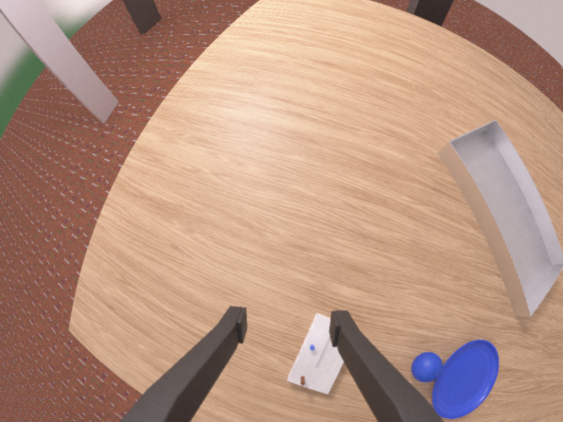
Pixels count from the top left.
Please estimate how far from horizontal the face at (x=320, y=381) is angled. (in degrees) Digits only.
0
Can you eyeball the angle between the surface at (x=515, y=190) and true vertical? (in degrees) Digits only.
89
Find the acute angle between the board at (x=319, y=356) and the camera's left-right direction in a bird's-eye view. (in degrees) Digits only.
66
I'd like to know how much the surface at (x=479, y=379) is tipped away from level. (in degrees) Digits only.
1
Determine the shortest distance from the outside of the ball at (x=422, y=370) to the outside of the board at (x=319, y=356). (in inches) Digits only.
3.6
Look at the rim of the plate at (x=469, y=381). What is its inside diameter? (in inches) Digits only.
5.1
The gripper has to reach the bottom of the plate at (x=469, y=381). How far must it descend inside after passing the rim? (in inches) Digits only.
0.4
